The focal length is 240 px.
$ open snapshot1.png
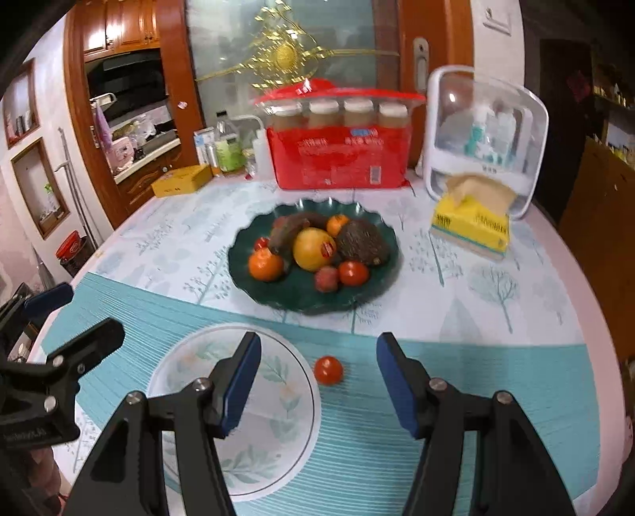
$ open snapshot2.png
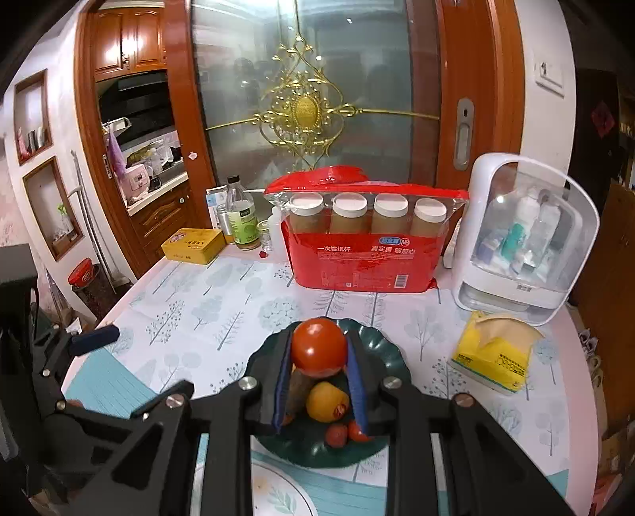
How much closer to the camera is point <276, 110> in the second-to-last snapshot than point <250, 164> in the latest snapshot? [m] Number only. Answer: 0.219
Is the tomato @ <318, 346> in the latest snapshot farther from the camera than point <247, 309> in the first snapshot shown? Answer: No
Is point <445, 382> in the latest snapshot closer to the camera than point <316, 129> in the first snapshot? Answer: Yes
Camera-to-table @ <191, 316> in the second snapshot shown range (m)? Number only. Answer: 0.451
